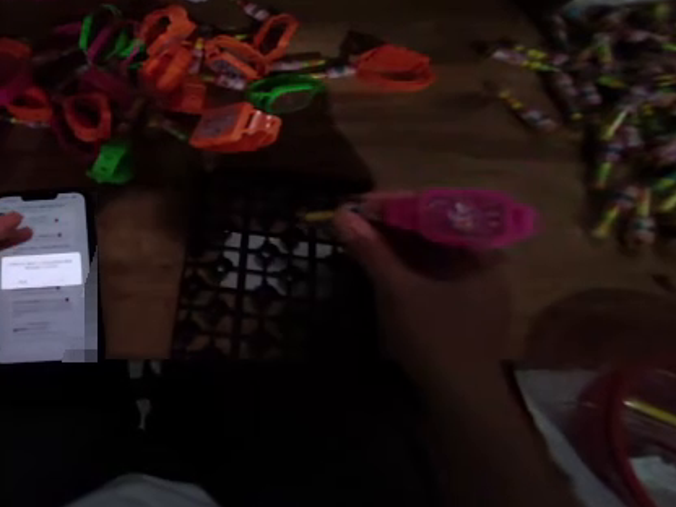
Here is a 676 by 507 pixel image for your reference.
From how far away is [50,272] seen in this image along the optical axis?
0.318 metres

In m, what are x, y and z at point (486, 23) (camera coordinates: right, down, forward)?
(0.134, -0.269, 0.504)

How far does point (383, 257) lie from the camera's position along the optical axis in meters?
0.305

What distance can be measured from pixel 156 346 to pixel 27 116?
23.6 cm

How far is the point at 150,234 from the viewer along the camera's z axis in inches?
13.99

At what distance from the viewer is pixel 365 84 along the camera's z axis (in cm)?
43.0

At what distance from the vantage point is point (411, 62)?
43.0 centimetres

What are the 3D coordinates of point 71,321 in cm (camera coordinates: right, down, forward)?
(-16.0, 6.6, 31.8)

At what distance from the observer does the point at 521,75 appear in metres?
0.489

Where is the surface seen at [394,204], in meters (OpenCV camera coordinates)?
(0.027, -0.032, 0.294)

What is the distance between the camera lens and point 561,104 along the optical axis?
49.0 centimetres

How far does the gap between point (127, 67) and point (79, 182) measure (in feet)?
0.417

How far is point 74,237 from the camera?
1.075 feet

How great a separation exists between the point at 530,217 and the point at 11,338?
0.293 meters

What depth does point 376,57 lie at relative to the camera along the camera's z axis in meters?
0.440
